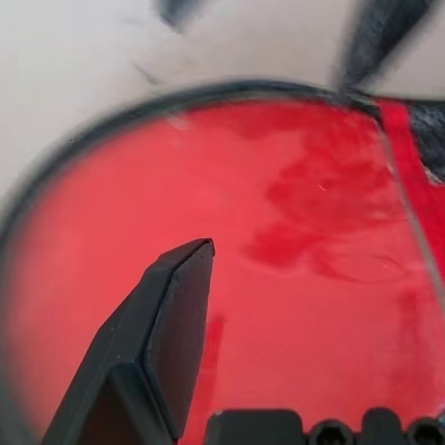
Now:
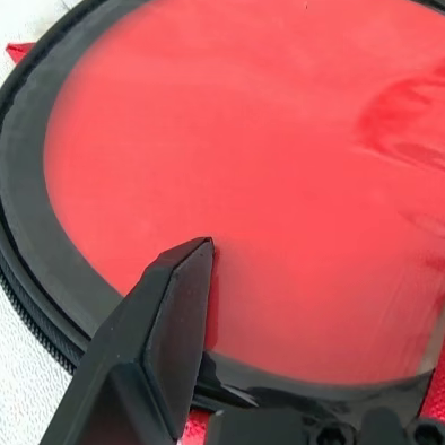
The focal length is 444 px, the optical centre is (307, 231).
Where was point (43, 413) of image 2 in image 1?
hidden
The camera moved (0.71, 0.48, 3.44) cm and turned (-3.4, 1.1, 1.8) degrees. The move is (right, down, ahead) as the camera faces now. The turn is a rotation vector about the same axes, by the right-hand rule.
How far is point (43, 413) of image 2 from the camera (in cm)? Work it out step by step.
Same point in image 1: hidden, so can't triangulate
Estimated depth ~ 11.3 cm
